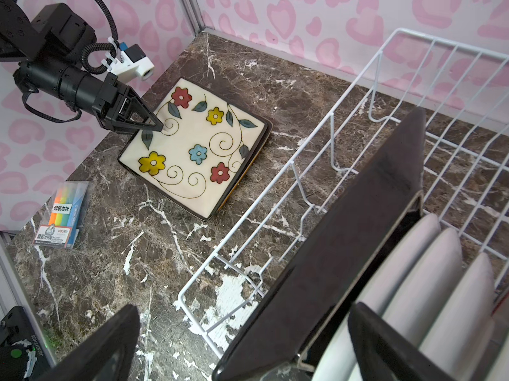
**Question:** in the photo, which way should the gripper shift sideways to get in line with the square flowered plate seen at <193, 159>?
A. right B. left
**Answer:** B

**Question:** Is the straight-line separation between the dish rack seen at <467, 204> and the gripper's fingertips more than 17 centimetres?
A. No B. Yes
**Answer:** B

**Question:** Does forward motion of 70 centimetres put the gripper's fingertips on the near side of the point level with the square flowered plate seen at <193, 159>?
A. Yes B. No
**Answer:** B

